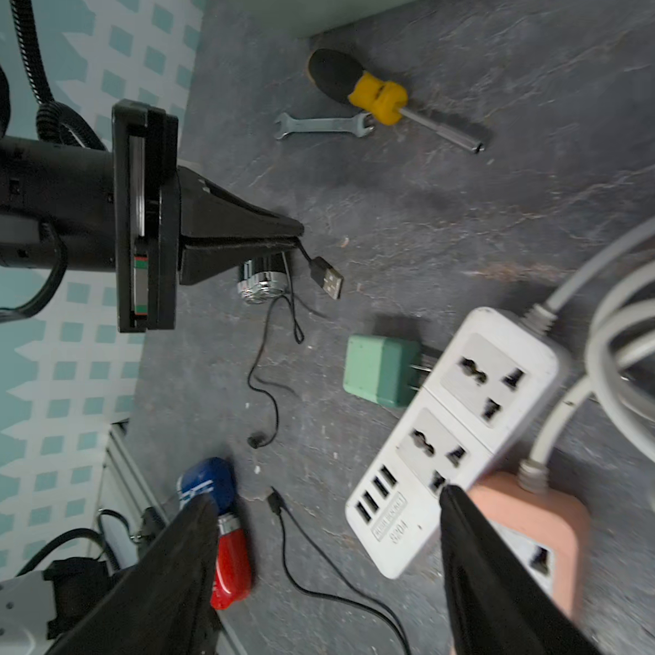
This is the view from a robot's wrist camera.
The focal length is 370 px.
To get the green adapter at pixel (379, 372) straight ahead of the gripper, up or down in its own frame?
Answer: down
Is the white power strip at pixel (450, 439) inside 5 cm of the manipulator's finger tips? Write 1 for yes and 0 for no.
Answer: 0
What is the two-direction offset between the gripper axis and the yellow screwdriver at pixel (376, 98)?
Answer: right: 3.6 cm; up: 9.8 cm
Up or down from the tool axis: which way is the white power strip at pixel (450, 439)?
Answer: down
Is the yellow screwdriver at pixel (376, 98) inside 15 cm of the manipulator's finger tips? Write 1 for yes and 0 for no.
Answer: 0
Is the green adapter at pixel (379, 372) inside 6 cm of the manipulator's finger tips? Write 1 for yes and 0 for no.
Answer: 0
